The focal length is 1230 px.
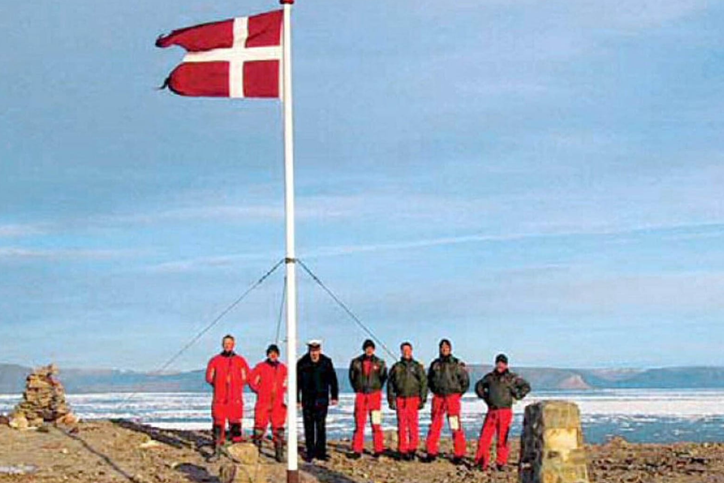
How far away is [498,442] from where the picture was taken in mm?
20165

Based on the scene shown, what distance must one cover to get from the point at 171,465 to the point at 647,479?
291 inches

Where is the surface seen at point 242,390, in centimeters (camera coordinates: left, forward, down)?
(198, 2031, 246)

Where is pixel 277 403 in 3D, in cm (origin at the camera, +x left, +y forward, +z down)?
(139, 2011, 265)

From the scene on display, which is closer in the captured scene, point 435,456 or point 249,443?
point 249,443

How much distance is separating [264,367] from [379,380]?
206 cm

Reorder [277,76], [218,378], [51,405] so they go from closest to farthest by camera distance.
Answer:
[277,76]
[218,378]
[51,405]

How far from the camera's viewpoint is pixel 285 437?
21136 mm

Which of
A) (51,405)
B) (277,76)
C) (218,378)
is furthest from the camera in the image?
(51,405)

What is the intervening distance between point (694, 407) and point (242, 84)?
6338cm

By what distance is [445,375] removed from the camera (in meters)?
20.5

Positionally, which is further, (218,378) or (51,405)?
(51,405)

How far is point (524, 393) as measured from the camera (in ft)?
65.9

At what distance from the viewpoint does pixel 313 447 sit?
67.9ft

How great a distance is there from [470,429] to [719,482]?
68.7 ft

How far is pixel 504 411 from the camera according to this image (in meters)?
20.0

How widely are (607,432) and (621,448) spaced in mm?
20382

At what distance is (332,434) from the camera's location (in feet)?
116

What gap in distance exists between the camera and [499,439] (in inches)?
795

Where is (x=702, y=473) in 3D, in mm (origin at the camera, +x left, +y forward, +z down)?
(-5335, 19241, 3634)

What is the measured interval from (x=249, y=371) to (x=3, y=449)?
4668 millimetres

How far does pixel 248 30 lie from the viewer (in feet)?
55.2

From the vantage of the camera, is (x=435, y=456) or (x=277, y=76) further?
(x=435, y=456)
